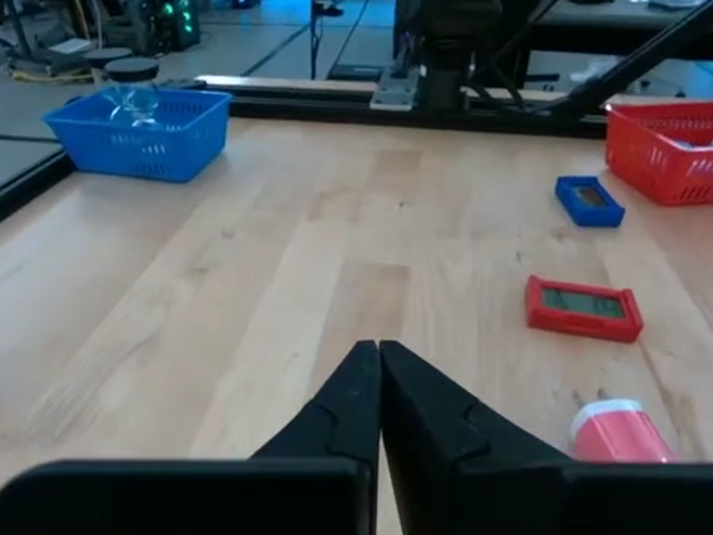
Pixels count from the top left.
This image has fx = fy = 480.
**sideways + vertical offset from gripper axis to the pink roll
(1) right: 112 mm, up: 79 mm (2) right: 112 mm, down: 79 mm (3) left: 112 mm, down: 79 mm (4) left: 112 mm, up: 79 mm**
(2) right: 112 mm, down: 79 mm

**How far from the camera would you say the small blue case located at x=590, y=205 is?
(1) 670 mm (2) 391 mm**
(2) 391 mm

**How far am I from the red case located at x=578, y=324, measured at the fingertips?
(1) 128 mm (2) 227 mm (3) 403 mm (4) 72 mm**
(2) 227 mm

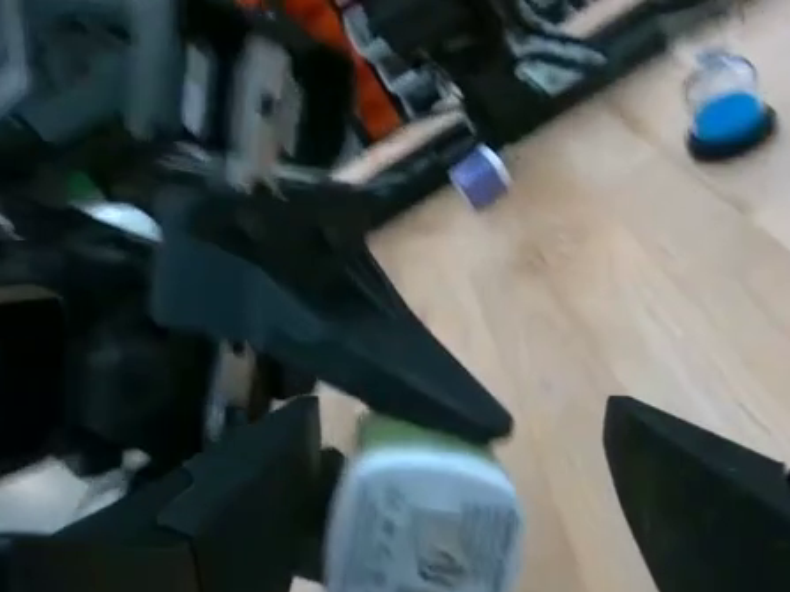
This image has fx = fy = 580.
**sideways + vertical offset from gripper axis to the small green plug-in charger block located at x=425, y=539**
left: 7 mm, down: 6 mm

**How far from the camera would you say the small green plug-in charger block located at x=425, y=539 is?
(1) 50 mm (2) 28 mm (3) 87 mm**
(3) 87 mm

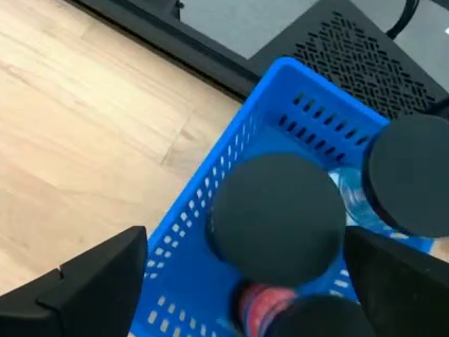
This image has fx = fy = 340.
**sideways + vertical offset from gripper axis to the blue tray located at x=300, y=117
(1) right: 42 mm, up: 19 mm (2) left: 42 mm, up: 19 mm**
(1) right: 42 mm, up: 19 mm

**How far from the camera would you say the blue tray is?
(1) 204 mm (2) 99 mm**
(1) 204 mm

